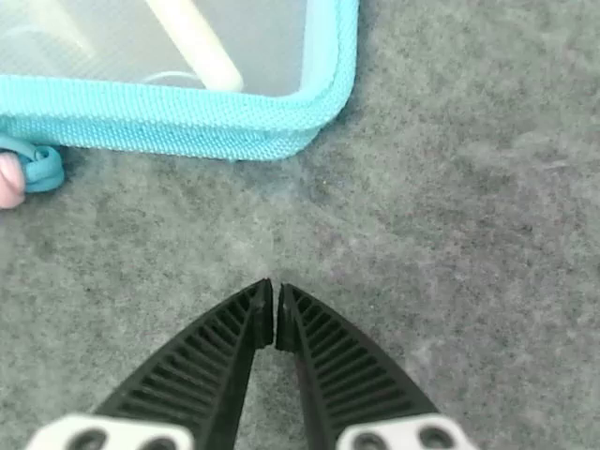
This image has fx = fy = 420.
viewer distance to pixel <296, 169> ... 14.1 cm
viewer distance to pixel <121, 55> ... 14.0 cm
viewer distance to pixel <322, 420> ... 7.9 cm
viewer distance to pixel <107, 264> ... 13.4 cm
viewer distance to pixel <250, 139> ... 12.9 cm
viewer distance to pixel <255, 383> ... 13.3 cm
